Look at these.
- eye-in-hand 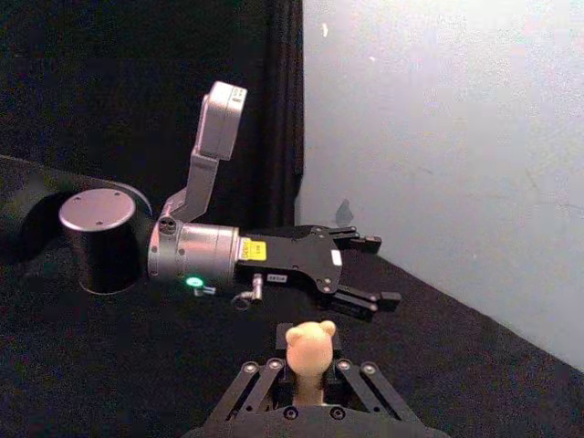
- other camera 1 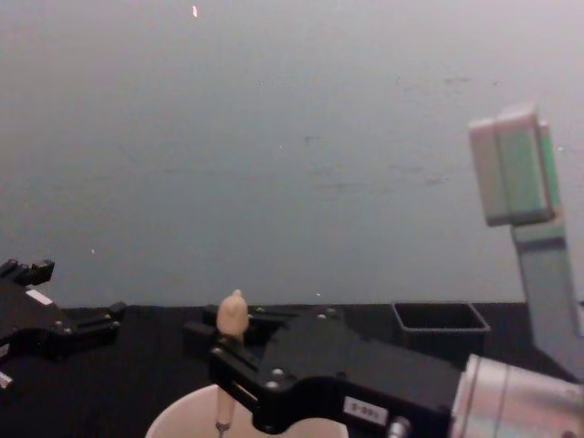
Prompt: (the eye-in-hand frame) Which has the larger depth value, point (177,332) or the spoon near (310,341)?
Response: point (177,332)

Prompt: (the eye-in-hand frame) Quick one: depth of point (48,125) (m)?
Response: 0.788 m

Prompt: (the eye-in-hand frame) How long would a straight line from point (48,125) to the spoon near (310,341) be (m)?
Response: 0.888 m

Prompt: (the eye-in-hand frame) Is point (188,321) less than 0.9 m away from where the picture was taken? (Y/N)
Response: Y

